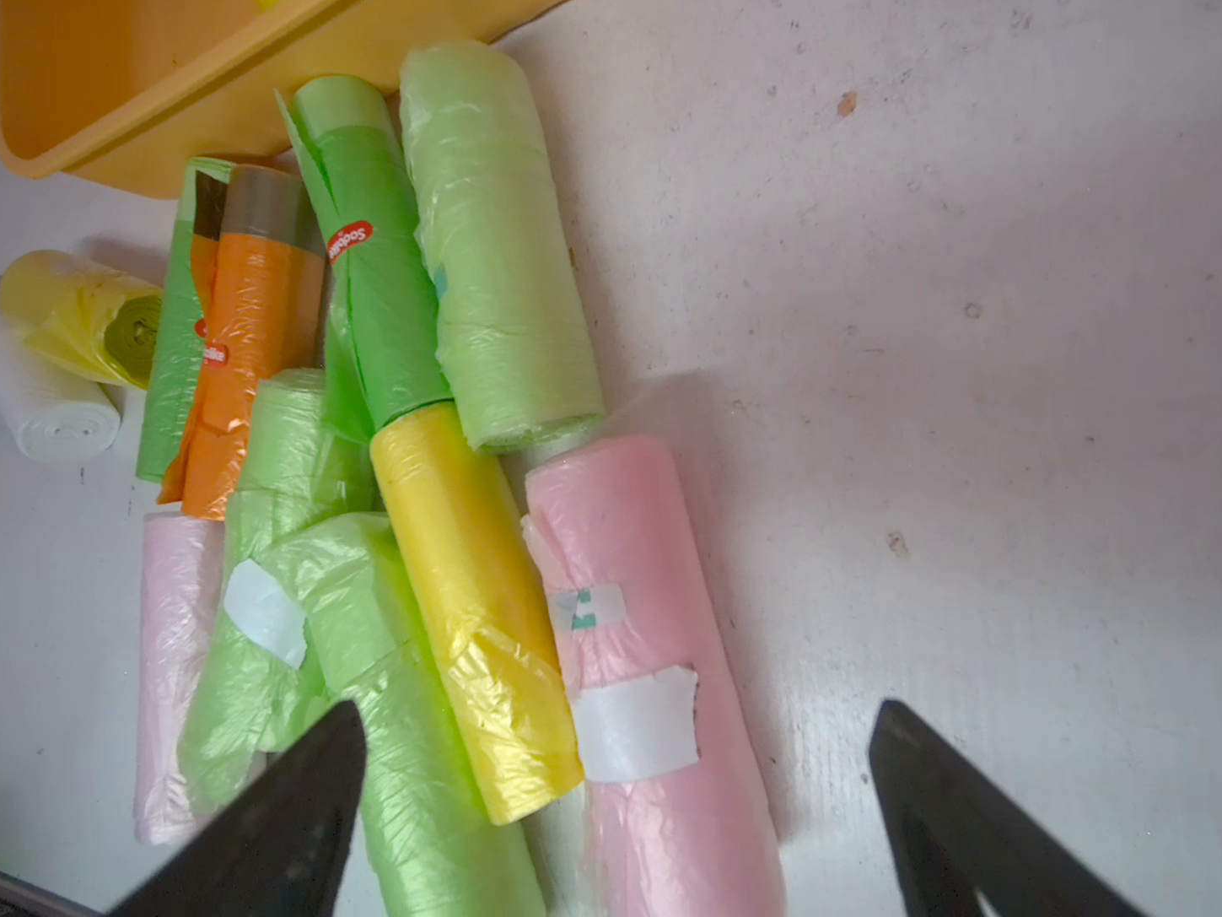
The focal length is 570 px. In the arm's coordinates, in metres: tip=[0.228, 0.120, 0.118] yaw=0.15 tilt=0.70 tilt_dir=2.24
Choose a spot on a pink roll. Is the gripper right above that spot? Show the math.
Pink roll: at (648, 651)
Spot straight below the gripper: (742, 609)
Error right in the picture ≈ -0.020 m
Error up in the picture ≈ -0.005 m
Picture right, in the arm's axes = (cos(yaw), sin(yaw)) = (cos(0.15), sin(0.15)) = (0.989, 0.149)
Picture up, in the arm's axes = (-sin(yaw), cos(yaw)) = (-0.149, 0.989)
Move = error right × picture right + error up × picture up = -0.020 × (0.989, 0.149) + (-0.005) × (-0.149, 0.989) = (-0.019, -0.008) m
New position = tip + move = (0.228, 0.120) + (-0.019, -0.008) = (0.209, 0.112) m
Distance to move = √((-0.019)² + (-0.008)²) = 0.021 m
Lined up (within 0.02 m)? 0.021 ≥ 0.02, so no
